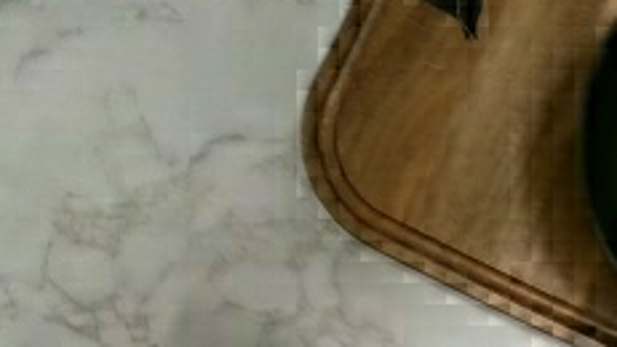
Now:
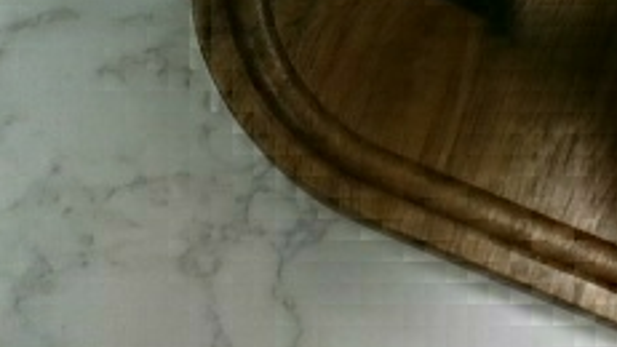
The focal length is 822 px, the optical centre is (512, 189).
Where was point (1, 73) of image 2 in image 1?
[206, 165]
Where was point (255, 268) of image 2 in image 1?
[322, 267]
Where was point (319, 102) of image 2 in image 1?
[356, 190]
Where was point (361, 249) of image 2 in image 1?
[373, 261]
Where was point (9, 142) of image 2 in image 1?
[209, 199]
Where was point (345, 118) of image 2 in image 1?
[368, 199]
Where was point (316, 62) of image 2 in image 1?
[356, 171]
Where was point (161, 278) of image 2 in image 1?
[277, 269]
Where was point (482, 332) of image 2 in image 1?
[429, 306]
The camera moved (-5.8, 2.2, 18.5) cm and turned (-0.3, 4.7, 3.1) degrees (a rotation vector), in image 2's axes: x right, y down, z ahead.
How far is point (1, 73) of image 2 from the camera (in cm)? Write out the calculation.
In image 1: (206, 165)
Lens distortion: small
Without the rotation = (206, 165) rotated by (0.3, -4.7, -3.1) degrees = (126, 179)
Parallax in x = 126 - 1 = 125 px
Pixels from centre = 126 - 512 = -386 px
Depth = (focal length * move right - pixels from centre * move ahead) / parallax = (822 * (-5.8) - (-386) * 18.5) / 125 = (-4767.6 - (-7141)) / 125 = 2373.4 / 125 = 19.0 cm
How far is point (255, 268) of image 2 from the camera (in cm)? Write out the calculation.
In image 1: (322, 267)
Lens distortion: small
Without the rotation = (322, 267) rotated by (0.3, -4.7, -3.1) degrees = (254, 277)
Parallax in y = 277 - 268 = 9 px, too small to triangulate
Depth: about 18.4 cm
